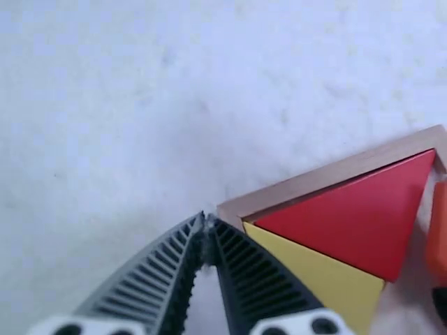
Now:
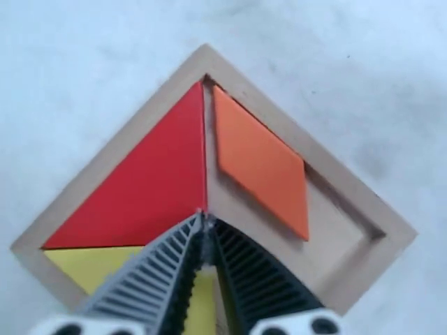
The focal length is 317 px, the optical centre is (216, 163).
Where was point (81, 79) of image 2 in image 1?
[303, 103]
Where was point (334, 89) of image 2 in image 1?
out of view
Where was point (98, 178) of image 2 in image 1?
[300, 185]
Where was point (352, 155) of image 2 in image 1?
out of view
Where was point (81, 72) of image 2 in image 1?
[304, 98]
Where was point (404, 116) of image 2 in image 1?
out of view
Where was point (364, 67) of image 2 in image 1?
out of view
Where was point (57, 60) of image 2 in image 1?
[287, 84]
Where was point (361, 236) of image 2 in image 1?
out of view
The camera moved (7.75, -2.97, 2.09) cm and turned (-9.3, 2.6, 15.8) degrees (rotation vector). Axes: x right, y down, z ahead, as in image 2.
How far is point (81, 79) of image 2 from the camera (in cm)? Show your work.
Match in image 1: (303, 103)
Lens distortion: small
Corrected for the turn = (303, 103) rotated by (9.3, -2.6, -15.8) degrees = (264, 28)
Disparity in x = 264 - 81 = 183 px
Pixels from centre = 264 - 216 = 48 px
Depth = (focal length * move right - pixels from centre * move ahead) / disparity = (317 * 7.75 - 48 * 2.09) / 183 = (2456.75 - 100.32) / 183 = 2356.43 / 183 = 12.9 cm
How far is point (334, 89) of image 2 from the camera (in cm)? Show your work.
Match in image 1: out of view, so can't triangulate
Depth ~ 12.8 cm
